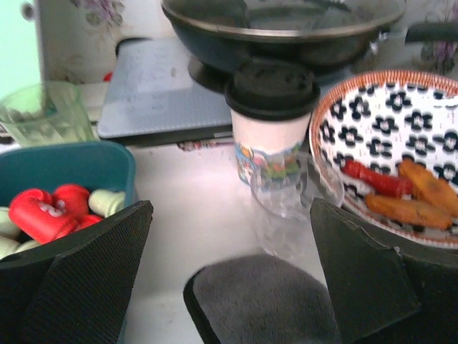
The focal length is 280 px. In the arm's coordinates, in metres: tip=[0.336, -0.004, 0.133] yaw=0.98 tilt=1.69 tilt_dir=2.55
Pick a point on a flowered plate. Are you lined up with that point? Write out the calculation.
Flowered plate: at (377, 120)
Where the gripper would land, going straight down: (228, 280)
Error right in the picture ~ 0.171 m
Error up in the picture ~ 0.181 m
Picture right, in the arm's axes = (cos(yaw), sin(yaw)) = (cos(0.98), sin(0.98)) = (0.557, 0.830)
Picture up, in the arm's axes = (-sin(yaw), cos(yaw)) = (-0.830, 0.557)
Move = error right * picture right + error up * picture up = 0.171 * (0.557, 0.830) + 0.181 * (-0.830, 0.557) = (-0.055, 0.243) m
New position = tip + move = (0.336, -0.004) + (-0.055, 0.243) = (0.281, 0.239) m
Distance to move = sqrt((-0.055)**2 + 0.243**2) = 0.249 m
Lined up (within 0.02 m)? 0.249 >= 0.02, so no
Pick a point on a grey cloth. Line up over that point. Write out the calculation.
Grey cloth: at (256, 299)
Where the gripper would land, going straight down: (228, 280)
Error right in the picture ~ 0.019 m
Error up in the picture ~ -0.019 m
Picture right, in the arm's axes = (cos(yaw), sin(yaw)) = (cos(0.98), sin(0.98)) = (0.557, 0.830)
Picture up, in the arm's axes = (-sin(yaw), cos(yaw)) = (-0.830, 0.557)
Move = error right * picture right + error up * picture up = 0.019 * (0.557, 0.830) + (-0.019) * (-0.830, 0.557) = (0.026, 0.005) m
New position = tip + move = (0.336, -0.004) + (0.026, 0.005) = (0.362, 0.001) m
Distance to move = sqrt(0.026**2 + 0.005**2) = 0.026 m
Lined up before the move (within 0.02 m)? 0.026 >= 0.02, so no
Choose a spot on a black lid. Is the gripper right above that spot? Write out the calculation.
Black lid: at (268, 89)
Where the gripper would land, going straight down: (228, 280)
Error right in the picture ~ 0.036 m
Error up in the picture ~ 0.124 m
Picture right, in the arm's axes = (cos(yaw), sin(yaw)) = (cos(0.98), sin(0.98)) = (0.557, 0.830)
Picture up, in the arm's axes = (-sin(yaw), cos(yaw)) = (-0.830, 0.557)
Move = error right * picture right + error up * picture up = 0.036 * (0.557, 0.830) + 0.124 * (-0.830, 0.557) = (-0.083, 0.099) m
New position = tip + move = (0.336, -0.004) + (-0.083, 0.099) = (0.253, 0.095) m
Distance to move = sqrt((-0.083)**2 + 0.099**2) = 0.129 m
Lined up (within 0.02 m)? 0.129 >= 0.02, so no
